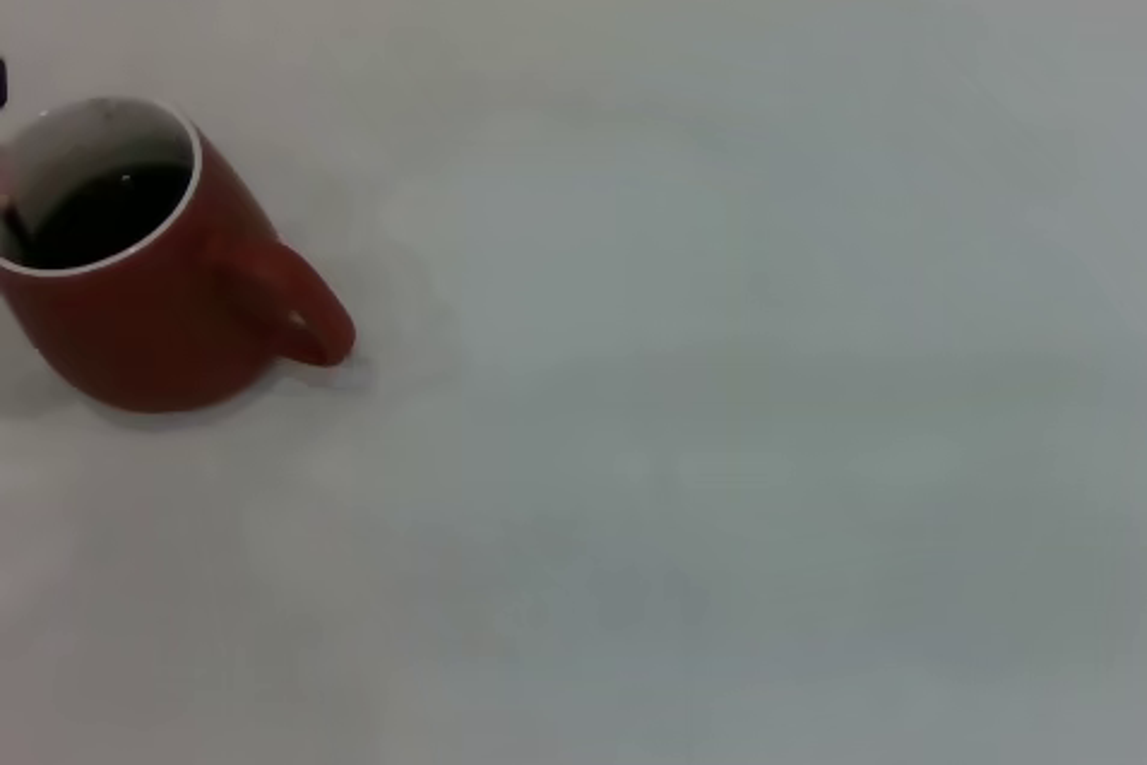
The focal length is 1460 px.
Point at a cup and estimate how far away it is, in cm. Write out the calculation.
Position in the image: (123, 333)
Endpoints: (45, 356), (247, 190)
Size in the image = √((247 − 45)² + (356 − 190)²) = 261 px
Real size ≈ 9.7 cm
Depth = focal length × real size ÷ size in the image = 1460 × 9.7 ÷ 261 = 54.3 cm
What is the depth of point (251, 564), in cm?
53.5
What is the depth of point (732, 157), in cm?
62.4
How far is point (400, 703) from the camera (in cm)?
50.8
